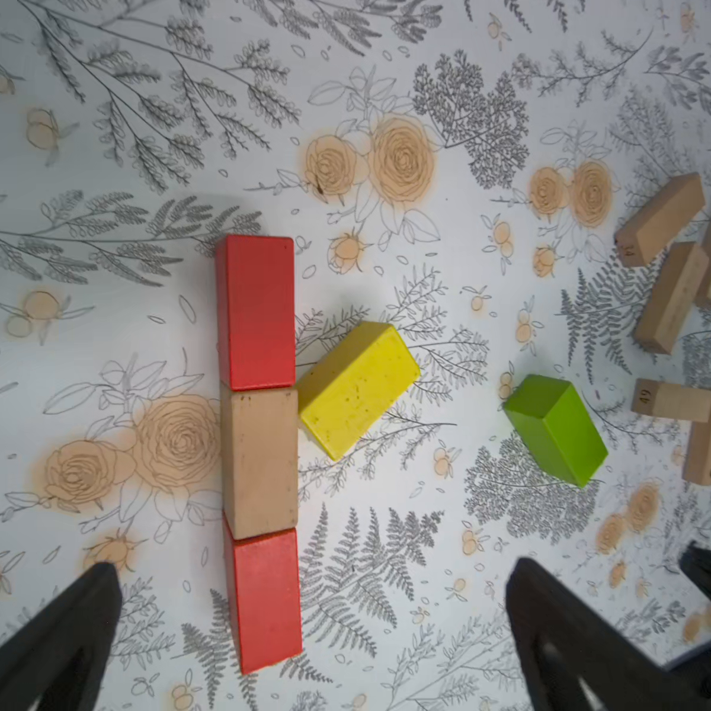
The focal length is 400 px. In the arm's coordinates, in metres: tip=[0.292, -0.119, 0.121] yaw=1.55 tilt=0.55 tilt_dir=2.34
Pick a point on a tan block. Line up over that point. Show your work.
Tan block: pixel (260, 461)
Going straight down, the gripper lands at: (235, 468)
Error right in the image ≈ 0.011 m
Error up in the image ≈ 0.001 m
Image right, in the arm's axes = (cos(yaw), sin(yaw)) = (cos(1.55), sin(1.55)) = (0.021, 1.000)
Image up, in the arm's axes = (-sin(yaw), cos(yaw)) = (-1.000, 0.021)
Move = error right · image right + error up · image up = 0.011 · (0.021, 1.000) + 0.001 · (-1.000, 0.021) = (-0.001, 0.011) m
New position = tip + move = (0.292, -0.119) + (-0.001, 0.011) = (0.291, -0.108) m
Length of the move = √((-0.001)² + 0.011²) = 0.011 m
Lined up before the move (within 0.02 m)? 0.011 < 0.02, so yes
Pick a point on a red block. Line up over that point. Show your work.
Red block: pixel (256, 311)
Going straight down, the gripper lands at: (235, 468)
Error right in the image ≈ 0.010 m
Error up in the image ≈ 0.060 m
Image right, in the arm's axes = (cos(yaw), sin(yaw)) = (cos(1.55), sin(1.55)) = (0.021, 1.000)
Image up, in the arm's axes = (-sin(yaw), cos(yaw)) = (-1.000, 0.021)
Move = error right · image right + error up · image up = 0.010 · (0.021, 1.000) + 0.060 · (-1.000, 0.021) = (-0.060, 0.011) m
New position = tip + move = (0.292, -0.119) + (-0.060, 0.011) = (0.232, -0.108) m
Length of the move = √((-0.060)² + 0.011²) = 0.061 m
Lined up before the move (within 0.02 m)? 0.061 ≥ 0.02, so no
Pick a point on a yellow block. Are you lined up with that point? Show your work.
Yellow block: pixel (358, 388)
Going straight down, the gripper lands at: (235, 468)
Error right in the image ≈ 0.056 m
Error up in the image ≈ 0.027 m
Image right, in the arm's axes = (cos(yaw), sin(yaw)) = (cos(1.55), sin(1.55)) = (0.021, 1.000)
Image up, in the arm's axes = (-sin(yaw), cos(yaw)) = (-1.000, 0.021)
Move = error right · image right + error up · image up = 0.056 · (0.021, 1.000) + 0.027 · (-1.000, 0.021) = (-0.026, 0.057) m
New position = tip + move = (0.292, -0.119) + (-0.026, 0.057) = (0.266, -0.062) m
Length of the move = √((-0.026)² + 0.057²) = 0.063 m
Lined up (within 0.02 m)? 0.063 ≥ 0.02, so no
